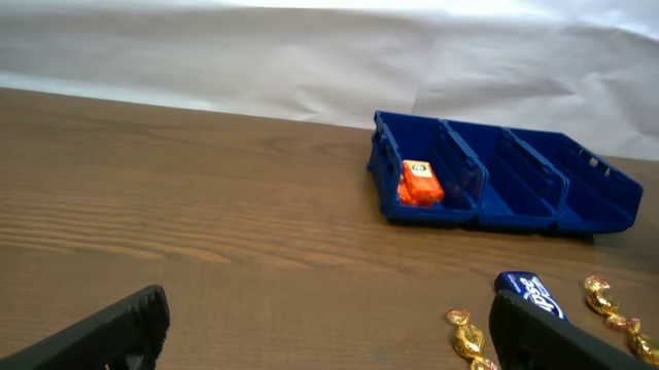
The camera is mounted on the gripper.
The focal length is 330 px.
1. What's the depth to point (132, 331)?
83 millimetres
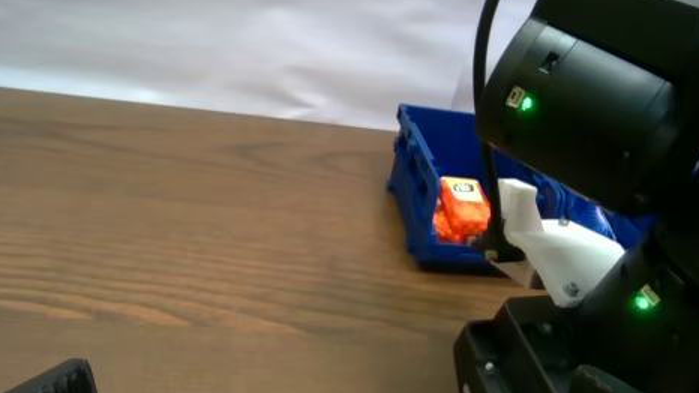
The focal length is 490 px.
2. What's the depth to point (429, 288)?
389 millimetres
